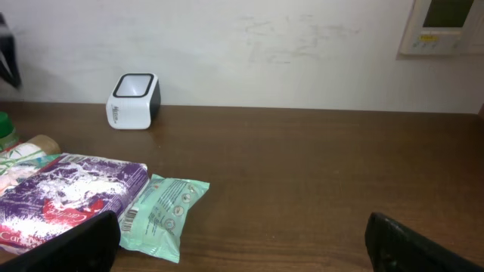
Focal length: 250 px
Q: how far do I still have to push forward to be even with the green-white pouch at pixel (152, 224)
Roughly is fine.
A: Depth-wise, along the approach, the green-white pouch at pixel (152, 224) lies in front of the fingers by 12 centimetres.
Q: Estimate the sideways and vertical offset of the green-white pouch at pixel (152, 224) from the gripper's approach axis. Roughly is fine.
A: In the tool frame, pointing the fingers straight at the green-white pouch at pixel (152, 224) calls for a shift of 9 centimetres left and 12 centimetres down.
